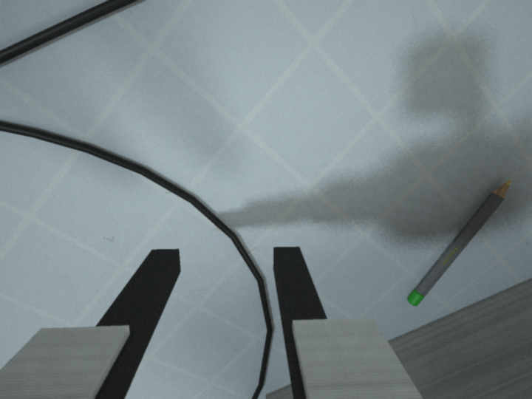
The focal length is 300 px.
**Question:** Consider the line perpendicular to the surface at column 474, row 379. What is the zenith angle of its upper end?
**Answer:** 90 degrees

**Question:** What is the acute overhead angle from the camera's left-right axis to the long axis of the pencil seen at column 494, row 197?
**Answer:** 62 degrees

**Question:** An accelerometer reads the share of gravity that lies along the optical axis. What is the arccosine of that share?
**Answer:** 26 degrees

